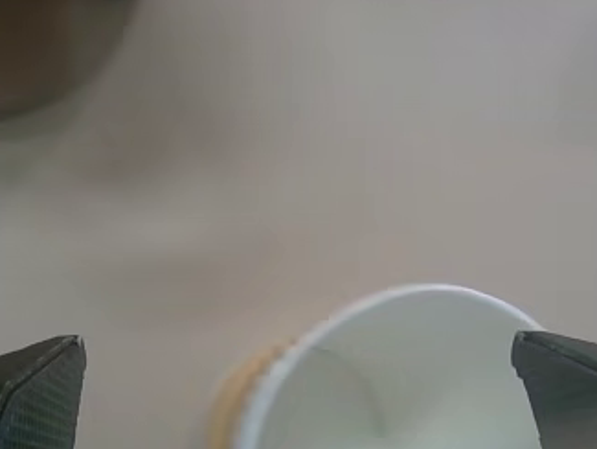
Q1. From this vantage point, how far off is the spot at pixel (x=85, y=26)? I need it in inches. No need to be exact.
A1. Depth: 8in.

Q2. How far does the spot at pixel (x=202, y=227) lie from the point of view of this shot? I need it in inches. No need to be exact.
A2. 8in from the camera.

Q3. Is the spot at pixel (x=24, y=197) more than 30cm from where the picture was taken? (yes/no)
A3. no

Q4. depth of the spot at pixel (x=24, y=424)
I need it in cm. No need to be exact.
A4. I'd estimate 7cm.

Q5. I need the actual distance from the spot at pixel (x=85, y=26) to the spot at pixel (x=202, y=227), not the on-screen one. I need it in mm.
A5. Estimated: 64mm.

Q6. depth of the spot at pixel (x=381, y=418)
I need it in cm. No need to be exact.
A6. 21cm, roughly.

